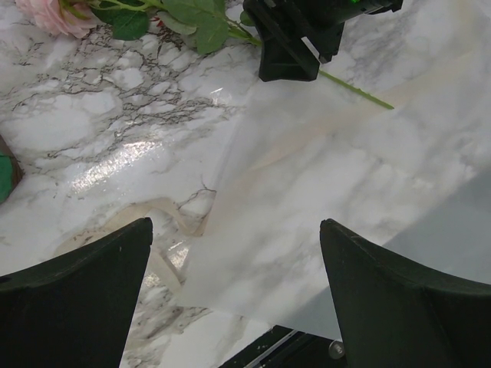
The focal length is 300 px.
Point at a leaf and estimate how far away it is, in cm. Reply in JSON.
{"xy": [176, 26], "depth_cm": 30.2}
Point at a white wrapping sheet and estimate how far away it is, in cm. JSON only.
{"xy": [317, 155], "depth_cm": 40.0}
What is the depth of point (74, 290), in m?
0.08
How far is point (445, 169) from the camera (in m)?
0.46
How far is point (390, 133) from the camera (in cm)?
42.8
